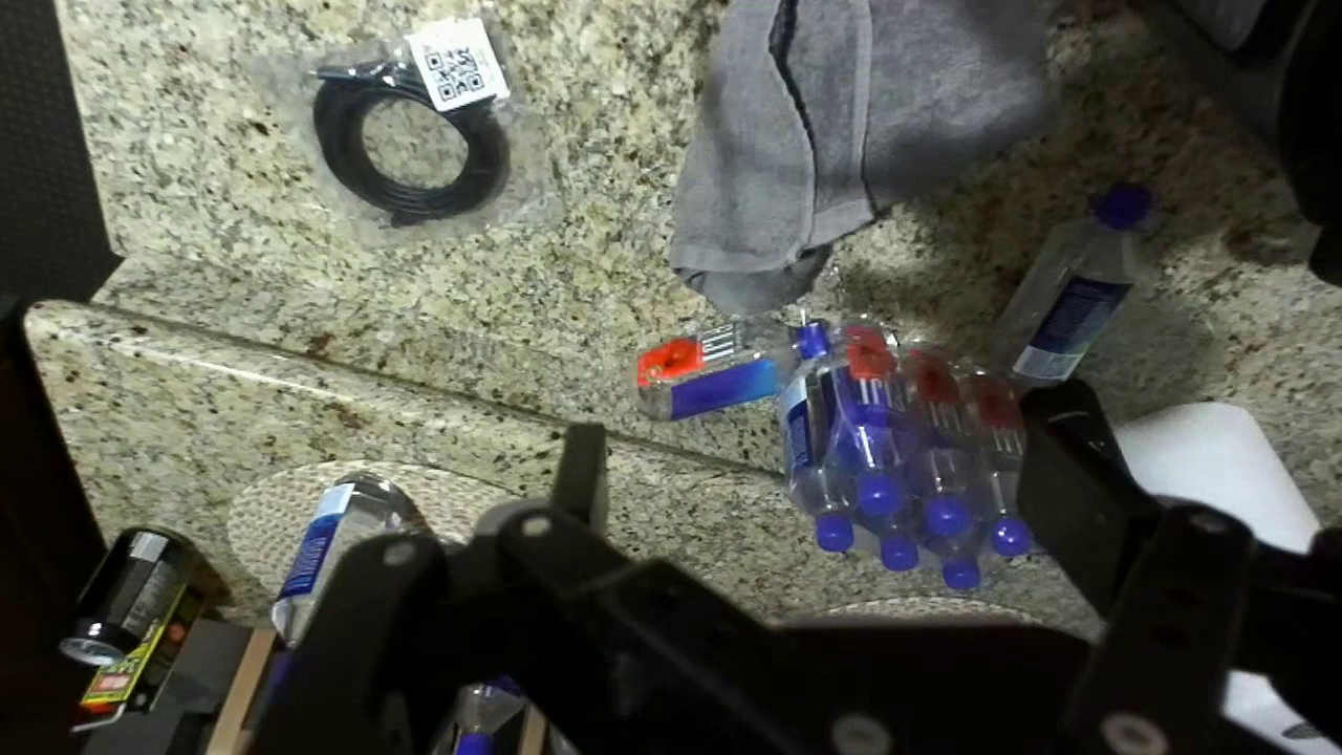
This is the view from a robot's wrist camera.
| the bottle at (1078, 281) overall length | 17.6 cm |
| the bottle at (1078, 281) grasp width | 7.2 cm |
